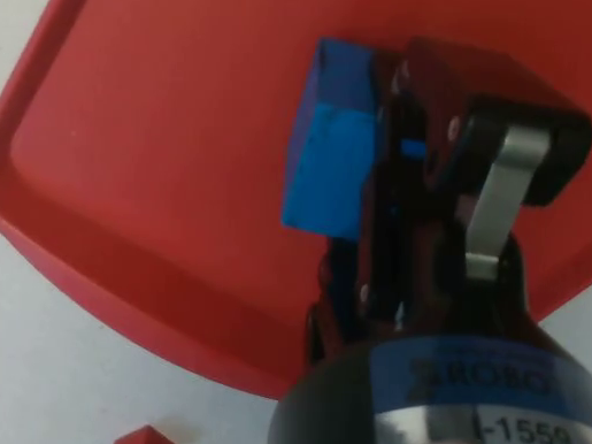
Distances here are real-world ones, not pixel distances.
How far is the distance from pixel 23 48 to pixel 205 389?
0.727 feet

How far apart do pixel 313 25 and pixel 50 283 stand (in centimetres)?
19.3

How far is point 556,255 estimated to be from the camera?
0.33 meters

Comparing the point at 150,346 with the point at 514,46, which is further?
the point at 150,346

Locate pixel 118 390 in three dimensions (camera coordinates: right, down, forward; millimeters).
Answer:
(-104, 99, 410)

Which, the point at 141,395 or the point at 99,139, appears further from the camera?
the point at 141,395

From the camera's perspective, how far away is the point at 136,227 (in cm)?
33.1

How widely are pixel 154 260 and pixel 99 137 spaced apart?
0.227ft

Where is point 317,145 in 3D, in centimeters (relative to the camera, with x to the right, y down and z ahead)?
(0.7, -2.4, 22.3)

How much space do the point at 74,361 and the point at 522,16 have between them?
29.2 cm

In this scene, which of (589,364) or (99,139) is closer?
(99,139)

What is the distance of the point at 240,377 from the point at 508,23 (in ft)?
0.68

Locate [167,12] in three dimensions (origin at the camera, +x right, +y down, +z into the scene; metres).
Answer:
(-0.049, -0.079, 0.266)

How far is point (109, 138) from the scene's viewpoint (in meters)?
0.30

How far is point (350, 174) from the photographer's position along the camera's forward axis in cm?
22.8

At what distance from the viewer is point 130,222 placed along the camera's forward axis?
12.94 inches

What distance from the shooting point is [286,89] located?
0.28 m

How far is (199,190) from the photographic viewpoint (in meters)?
0.32

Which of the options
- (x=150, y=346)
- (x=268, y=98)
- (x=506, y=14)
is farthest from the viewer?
(x=150, y=346)

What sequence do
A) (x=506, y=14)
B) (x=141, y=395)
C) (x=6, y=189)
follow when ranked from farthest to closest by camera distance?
(x=141, y=395) → (x=6, y=189) → (x=506, y=14)

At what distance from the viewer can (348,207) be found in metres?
0.24

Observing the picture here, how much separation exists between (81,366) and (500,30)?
28.4cm

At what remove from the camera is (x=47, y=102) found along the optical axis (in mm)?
291
